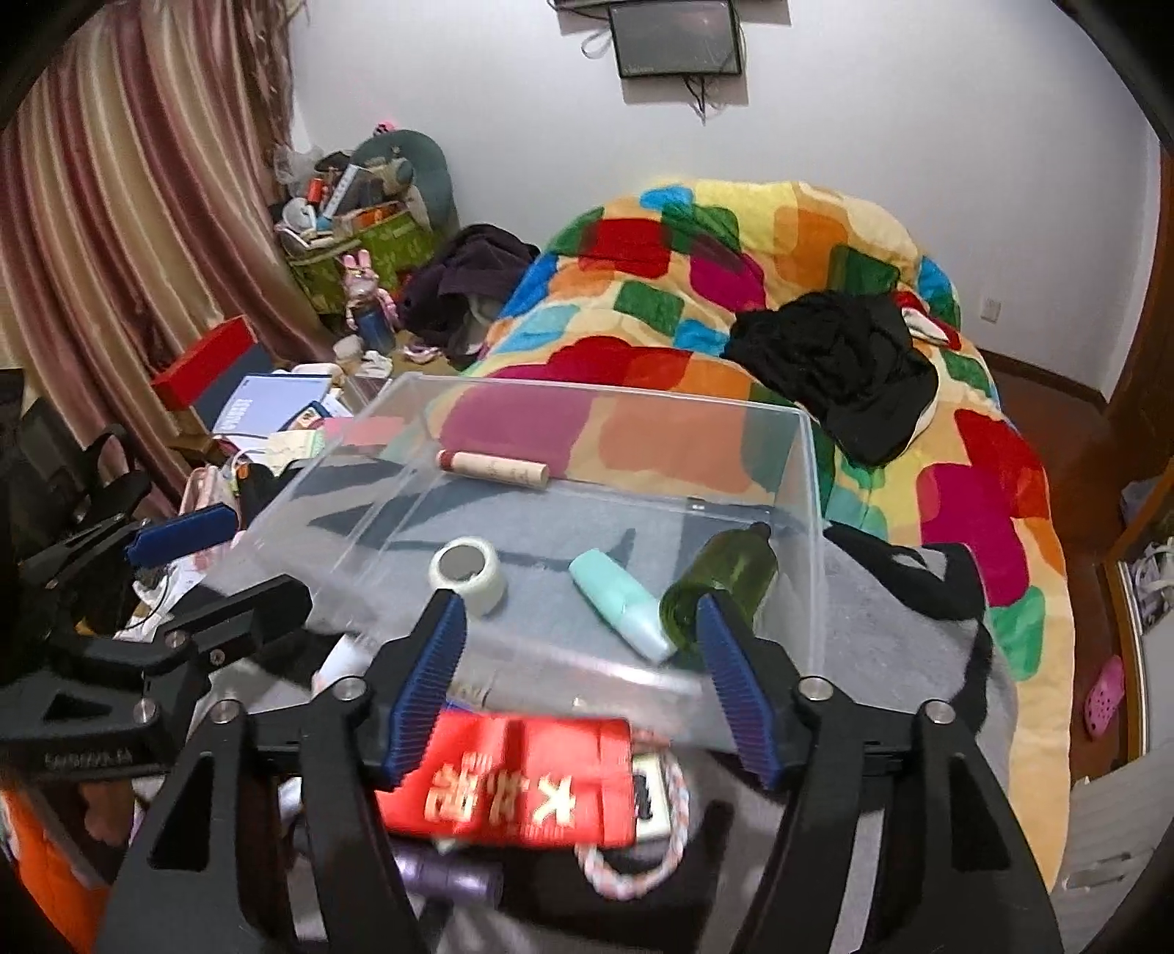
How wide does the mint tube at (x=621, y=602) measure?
0.025 meters
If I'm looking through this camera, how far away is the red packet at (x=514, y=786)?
0.138 meters
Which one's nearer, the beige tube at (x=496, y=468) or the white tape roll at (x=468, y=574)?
the white tape roll
